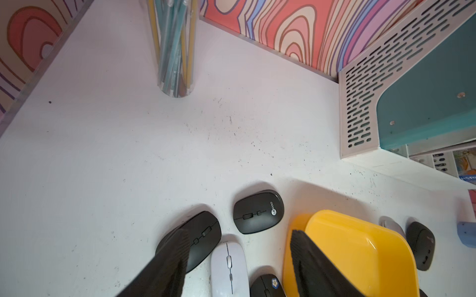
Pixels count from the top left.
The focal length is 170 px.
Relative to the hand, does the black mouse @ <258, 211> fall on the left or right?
Right
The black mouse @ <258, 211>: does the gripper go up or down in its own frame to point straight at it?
Down
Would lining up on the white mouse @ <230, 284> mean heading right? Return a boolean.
False
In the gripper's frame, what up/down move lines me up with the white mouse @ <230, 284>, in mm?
191 mm down
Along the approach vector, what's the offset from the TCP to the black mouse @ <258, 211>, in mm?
Approx. 142 mm
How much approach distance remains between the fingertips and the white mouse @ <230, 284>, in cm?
Approx. 7.0 cm
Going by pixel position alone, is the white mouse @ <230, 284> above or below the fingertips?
Below
